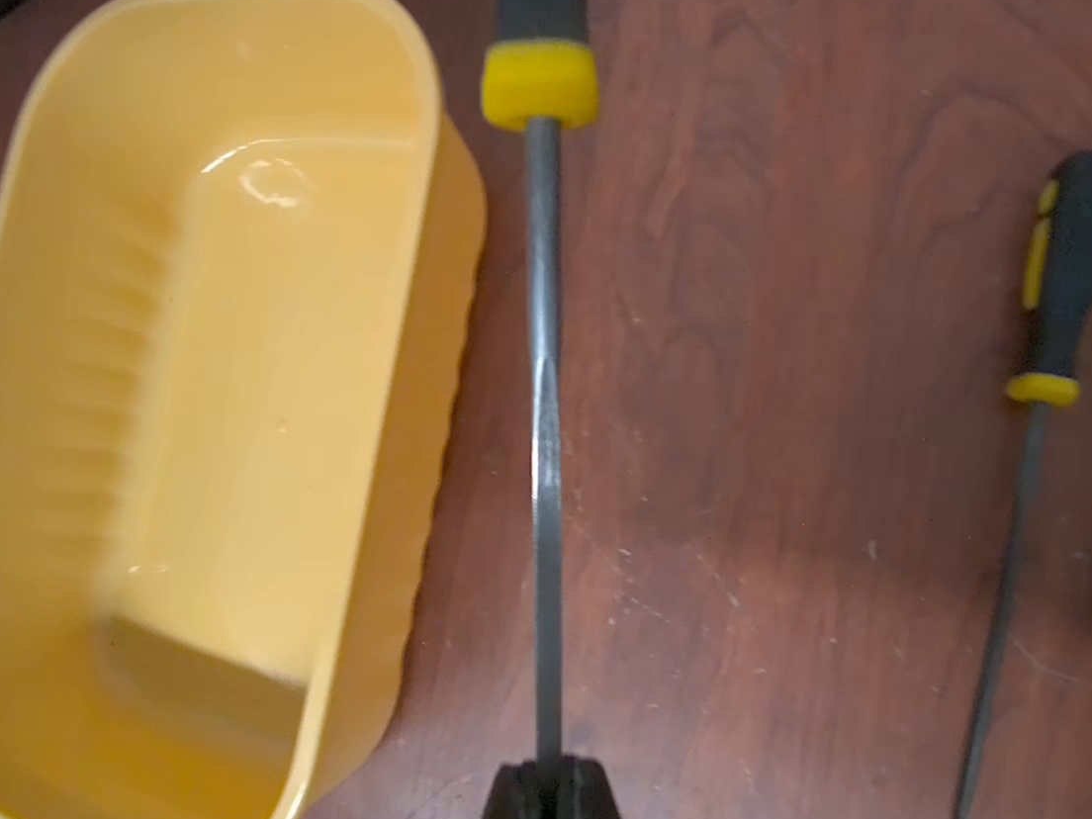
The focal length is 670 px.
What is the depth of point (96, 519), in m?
0.260
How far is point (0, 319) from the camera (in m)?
0.224
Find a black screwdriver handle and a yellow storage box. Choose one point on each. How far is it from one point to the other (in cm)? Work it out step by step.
Black screwdriver handle: pixel (1069, 250), depth ≈ 17.7 cm
Yellow storage box: pixel (185, 477), depth ≈ 26.6 cm
Difference in the image plane ≈ 29.1 cm
Depth difference = 26.6 − 17.7 = 8.9 cm
Total distance = √(difference in the image plane² + depth difference²) = √(29.1² + 8.9²) = 30.4 cm
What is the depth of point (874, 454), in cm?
19.5
